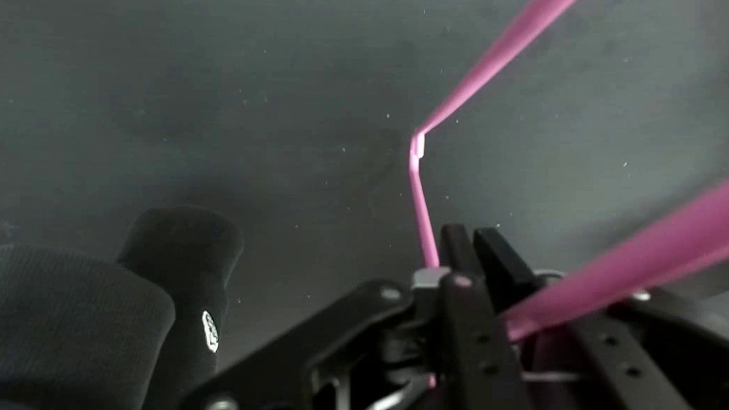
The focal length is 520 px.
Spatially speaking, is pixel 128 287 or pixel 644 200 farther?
pixel 644 200

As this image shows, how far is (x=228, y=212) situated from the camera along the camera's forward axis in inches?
17.57

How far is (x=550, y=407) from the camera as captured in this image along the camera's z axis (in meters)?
0.088

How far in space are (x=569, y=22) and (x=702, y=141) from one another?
0.171m

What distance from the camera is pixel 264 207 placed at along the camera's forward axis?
1.463 ft

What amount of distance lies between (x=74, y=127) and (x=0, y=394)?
11.16 inches

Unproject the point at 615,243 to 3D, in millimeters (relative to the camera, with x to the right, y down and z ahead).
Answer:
(242, 37, 490)

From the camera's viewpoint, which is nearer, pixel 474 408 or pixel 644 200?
pixel 474 408

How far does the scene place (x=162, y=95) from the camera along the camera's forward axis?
1.276ft

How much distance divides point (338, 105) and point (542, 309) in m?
0.313

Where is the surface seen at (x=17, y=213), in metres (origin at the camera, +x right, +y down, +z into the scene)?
(-0.285, 0.007, 0.434)

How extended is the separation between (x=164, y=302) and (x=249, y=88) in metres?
0.213

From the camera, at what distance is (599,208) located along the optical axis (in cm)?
46.7

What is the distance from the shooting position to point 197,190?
43.4cm

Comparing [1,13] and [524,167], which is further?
[524,167]

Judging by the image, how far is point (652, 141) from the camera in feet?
1.417

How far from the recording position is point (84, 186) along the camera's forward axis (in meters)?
0.425

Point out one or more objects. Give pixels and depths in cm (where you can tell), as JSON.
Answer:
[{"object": "garment", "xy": [71, 329], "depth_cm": 18.6}, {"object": "hanger", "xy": [675, 245]}]
